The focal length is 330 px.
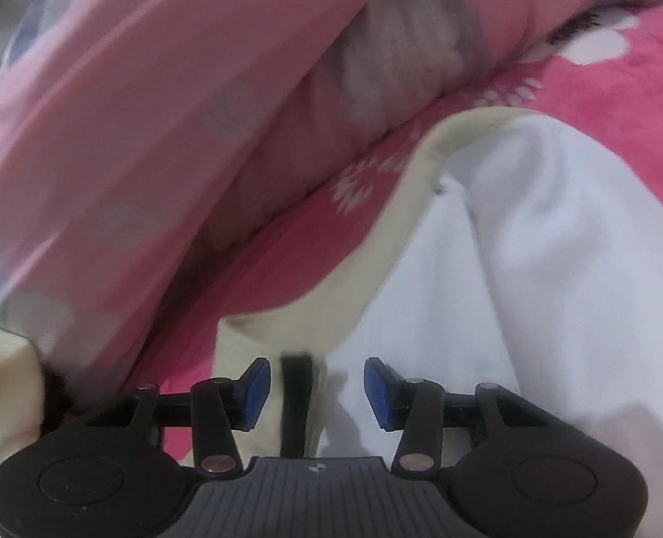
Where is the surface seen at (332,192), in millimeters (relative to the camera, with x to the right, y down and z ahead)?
(1, -63, 274)

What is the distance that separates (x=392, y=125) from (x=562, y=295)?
193 mm

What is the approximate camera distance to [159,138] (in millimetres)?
157

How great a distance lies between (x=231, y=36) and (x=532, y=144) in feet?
0.50

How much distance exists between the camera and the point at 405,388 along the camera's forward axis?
9.0 cm

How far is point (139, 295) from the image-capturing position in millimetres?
247

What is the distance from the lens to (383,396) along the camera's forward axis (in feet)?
0.30

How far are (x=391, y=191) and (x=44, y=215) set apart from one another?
228mm

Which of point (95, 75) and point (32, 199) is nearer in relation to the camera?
point (95, 75)

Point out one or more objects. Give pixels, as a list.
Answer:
- dark strap-like strip (295, 405)
- white cloth (547, 269)

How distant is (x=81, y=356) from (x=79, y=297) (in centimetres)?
9.4

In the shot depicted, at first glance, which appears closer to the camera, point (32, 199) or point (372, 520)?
point (372, 520)

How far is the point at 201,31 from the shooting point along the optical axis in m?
0.12

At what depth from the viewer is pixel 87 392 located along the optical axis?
0.30m

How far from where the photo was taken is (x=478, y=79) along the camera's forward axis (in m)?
0.22

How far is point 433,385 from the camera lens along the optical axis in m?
0.09

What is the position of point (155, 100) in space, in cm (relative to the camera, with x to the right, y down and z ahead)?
(-8.7, -8.6, 13.8)

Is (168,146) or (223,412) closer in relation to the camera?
(223,412)
